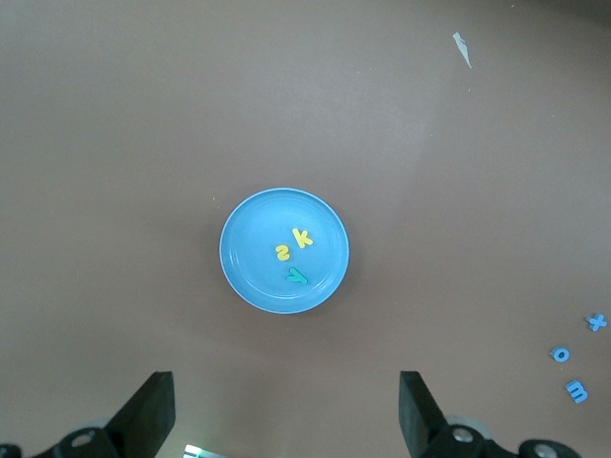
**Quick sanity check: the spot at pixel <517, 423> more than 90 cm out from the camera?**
No.

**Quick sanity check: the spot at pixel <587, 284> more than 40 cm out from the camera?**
Yes.

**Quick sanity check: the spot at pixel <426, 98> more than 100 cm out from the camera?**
No.

